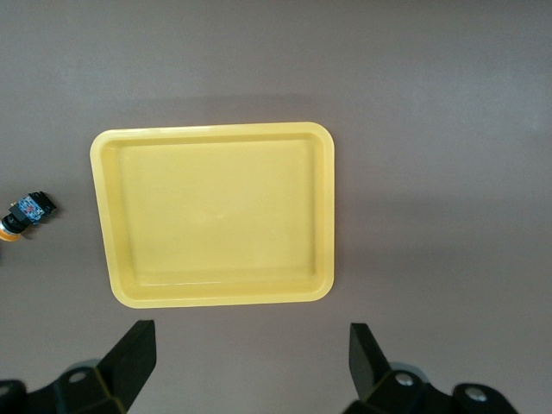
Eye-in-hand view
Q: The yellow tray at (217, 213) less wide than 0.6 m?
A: yes
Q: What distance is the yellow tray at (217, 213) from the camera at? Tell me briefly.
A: From where the picture was taken, the yellow tray at (217, 213) is about 504 mm away.
